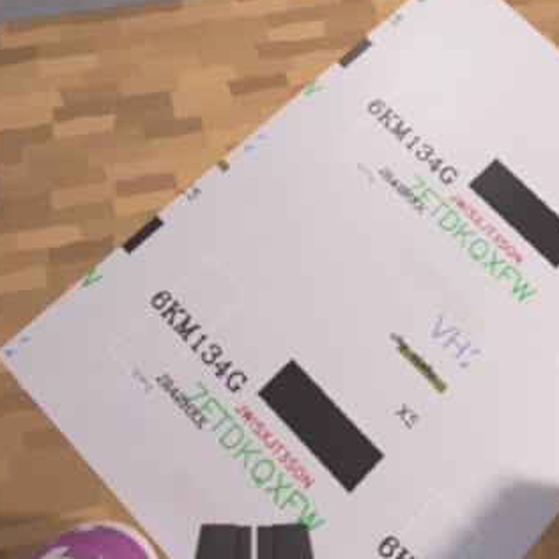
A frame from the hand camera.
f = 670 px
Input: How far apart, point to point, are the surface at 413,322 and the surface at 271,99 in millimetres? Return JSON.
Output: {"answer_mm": 124}
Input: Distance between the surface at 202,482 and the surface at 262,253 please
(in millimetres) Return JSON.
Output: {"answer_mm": 99}
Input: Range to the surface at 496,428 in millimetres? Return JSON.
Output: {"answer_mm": 296}
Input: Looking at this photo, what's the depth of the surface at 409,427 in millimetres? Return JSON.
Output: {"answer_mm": 293}
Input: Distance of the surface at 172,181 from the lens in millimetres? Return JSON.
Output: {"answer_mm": 306}
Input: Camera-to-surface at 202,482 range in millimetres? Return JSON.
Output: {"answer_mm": 282}
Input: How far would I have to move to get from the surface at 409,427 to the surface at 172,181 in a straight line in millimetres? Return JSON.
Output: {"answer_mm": 150}
